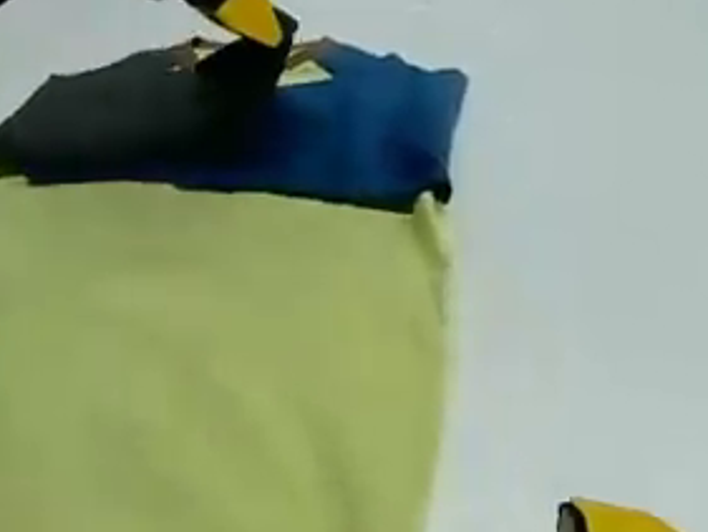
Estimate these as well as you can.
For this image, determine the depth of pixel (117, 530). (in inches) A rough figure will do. 7 in
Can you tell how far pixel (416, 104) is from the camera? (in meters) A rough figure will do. 0.34 m
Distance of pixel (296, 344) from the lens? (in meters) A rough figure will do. 0.23 m
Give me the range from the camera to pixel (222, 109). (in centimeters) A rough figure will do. 36 cm
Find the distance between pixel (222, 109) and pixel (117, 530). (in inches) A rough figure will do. 11 in
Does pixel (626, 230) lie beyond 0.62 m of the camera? Nope
